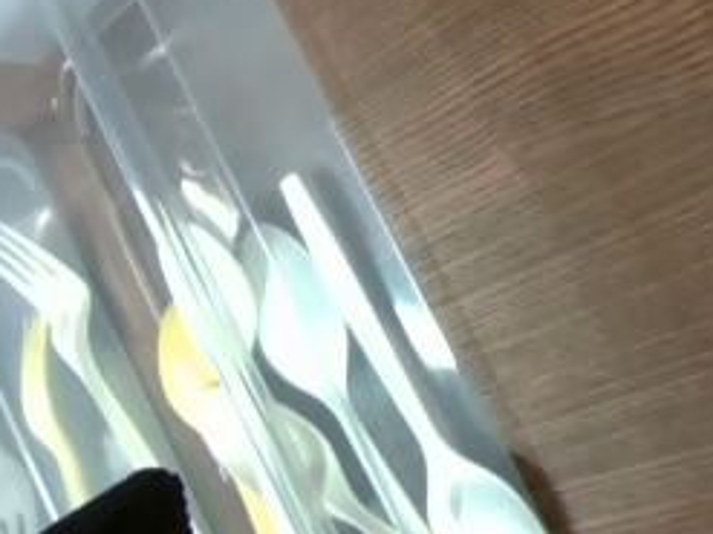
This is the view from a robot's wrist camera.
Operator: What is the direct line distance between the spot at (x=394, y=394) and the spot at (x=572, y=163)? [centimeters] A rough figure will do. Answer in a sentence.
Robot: They're about 10 cm apart.
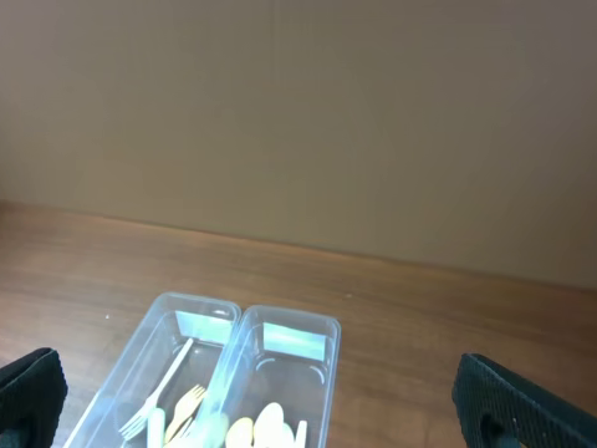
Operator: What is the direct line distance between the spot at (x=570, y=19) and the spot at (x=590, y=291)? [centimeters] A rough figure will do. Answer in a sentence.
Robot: They're about 45 cm apart.
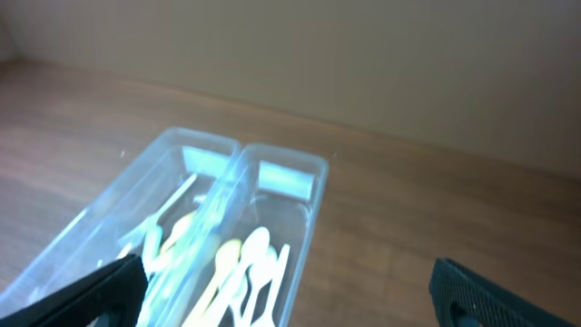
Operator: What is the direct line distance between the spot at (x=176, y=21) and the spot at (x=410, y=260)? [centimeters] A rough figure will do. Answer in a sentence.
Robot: They're about 65 cm apart.
